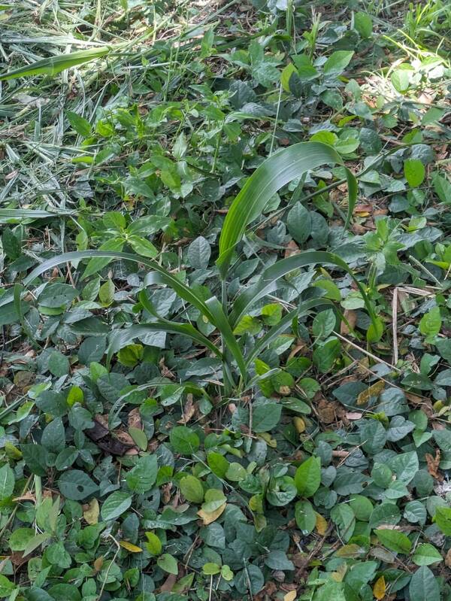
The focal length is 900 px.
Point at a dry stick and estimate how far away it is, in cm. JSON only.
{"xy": [395, 324], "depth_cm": 149.4}
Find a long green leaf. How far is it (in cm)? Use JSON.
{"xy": [126, 256], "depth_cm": 125.3}
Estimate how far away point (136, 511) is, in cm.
134.8
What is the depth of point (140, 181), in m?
1.647
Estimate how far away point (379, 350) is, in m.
1.479
